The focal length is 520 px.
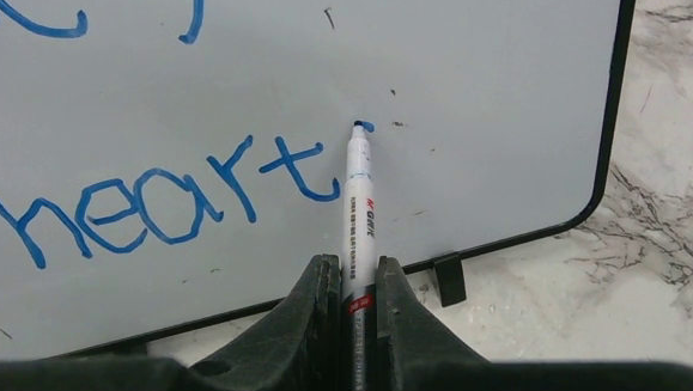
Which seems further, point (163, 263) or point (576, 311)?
point (576, 311)

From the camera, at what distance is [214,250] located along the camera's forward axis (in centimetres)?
21.9

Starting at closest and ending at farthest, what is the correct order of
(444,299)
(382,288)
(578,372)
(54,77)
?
(578,372), (382,288), (54,77), (444,299)

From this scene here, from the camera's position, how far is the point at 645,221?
0.276m

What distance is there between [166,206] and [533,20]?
0.150 metres

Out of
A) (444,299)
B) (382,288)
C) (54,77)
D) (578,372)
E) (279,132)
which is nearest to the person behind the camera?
(578,372)

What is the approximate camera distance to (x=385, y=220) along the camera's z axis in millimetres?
223

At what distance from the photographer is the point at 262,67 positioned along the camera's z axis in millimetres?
173

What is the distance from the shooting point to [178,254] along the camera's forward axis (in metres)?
0.217

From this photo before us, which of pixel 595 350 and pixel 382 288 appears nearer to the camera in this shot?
pixel 382 288

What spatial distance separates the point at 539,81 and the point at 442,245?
0.085 metres

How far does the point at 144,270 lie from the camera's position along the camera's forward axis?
0.219 m

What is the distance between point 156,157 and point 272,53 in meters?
0.057

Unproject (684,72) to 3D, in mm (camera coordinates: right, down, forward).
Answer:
(204, -75, 300)

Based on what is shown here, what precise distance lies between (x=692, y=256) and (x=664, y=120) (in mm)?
81

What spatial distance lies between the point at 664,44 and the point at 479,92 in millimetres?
194

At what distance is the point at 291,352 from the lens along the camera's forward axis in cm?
7.8

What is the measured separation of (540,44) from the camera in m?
0.182

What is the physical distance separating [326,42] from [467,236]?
4.48 inches

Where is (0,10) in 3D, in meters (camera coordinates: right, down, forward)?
(-0.096, -0.052, 0.151)

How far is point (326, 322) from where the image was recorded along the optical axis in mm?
93

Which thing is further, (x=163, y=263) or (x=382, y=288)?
(x=163, y=263)

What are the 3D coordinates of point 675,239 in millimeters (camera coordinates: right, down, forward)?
(181, 24, 273)
